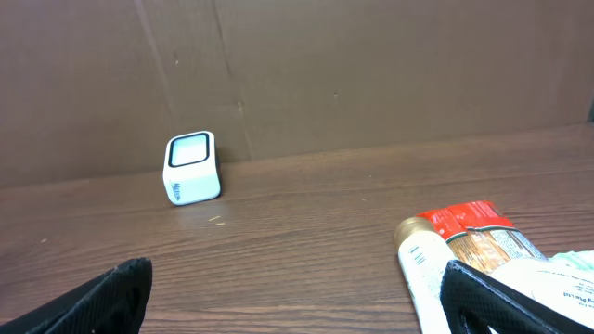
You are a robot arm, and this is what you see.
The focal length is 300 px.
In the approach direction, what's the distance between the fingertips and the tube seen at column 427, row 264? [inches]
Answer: 5.5
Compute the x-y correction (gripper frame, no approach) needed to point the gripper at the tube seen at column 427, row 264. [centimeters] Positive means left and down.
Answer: (-12.0, 12.4)
